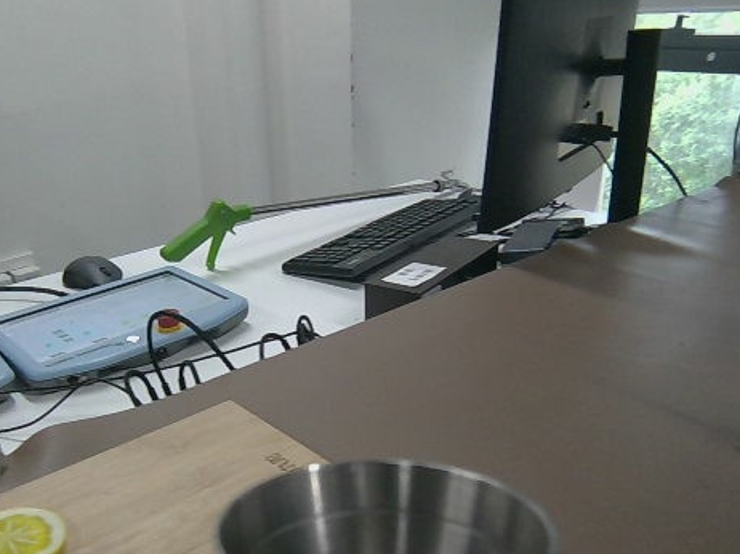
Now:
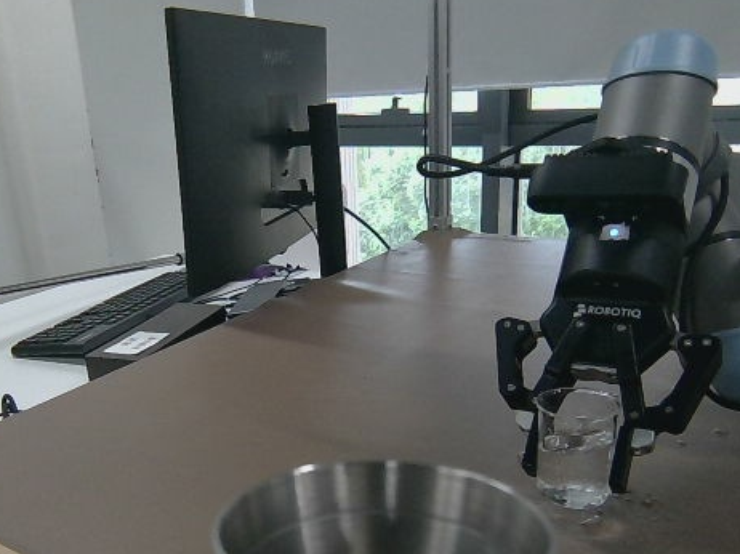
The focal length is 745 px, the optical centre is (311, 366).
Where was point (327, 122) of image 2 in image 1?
[646, 52]
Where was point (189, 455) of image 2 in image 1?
[500, 405]
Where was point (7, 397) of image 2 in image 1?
[303, 319]
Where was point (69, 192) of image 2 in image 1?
[323, 108]
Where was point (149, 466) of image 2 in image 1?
[460, 410]
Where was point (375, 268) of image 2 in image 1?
[672, 216]
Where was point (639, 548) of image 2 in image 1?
out of view
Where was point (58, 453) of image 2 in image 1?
[367, 384]
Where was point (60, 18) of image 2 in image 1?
out of view
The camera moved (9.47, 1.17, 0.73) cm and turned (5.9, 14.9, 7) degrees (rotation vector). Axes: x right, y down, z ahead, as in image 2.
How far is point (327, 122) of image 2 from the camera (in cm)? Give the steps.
Same point in image 1: (646, 52)
Lens distortion: small
Without the rotation = (646, 52) rotated by (-5.9, -14.9, -7) degrees = (395, 134)
Parallax in x = 395 - 327 = 68 px
Pixels from centre = 395 - 311 = 84 px
Depth = (focal length × move right - pixels from centre × move ahead) / parallax = (745 × 9.47 - 84 × 0.73) / 68 = (7055.15 - 61.32) / 68 = 6993.83 / 68 = 102.9 cm
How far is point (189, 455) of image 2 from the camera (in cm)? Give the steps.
Same point in image 1: (500, 405)
Lens distortion: small
Without the rotation = (500, 405) rotated by (-5.9, -14.9, -7) degrees = (311, 469)
Parallax in x = 311 - 189 = 122 px
Pixels from centre = 311 - 311 = 0 px
Depth = (focal length × move right - pixels from centre × move ahead) / parallax = (745 × 9.47 - 0 × 0.73) / 122 = (7055.15 - 0) / 122 = 7055.15 / 122 = 57.8 cm
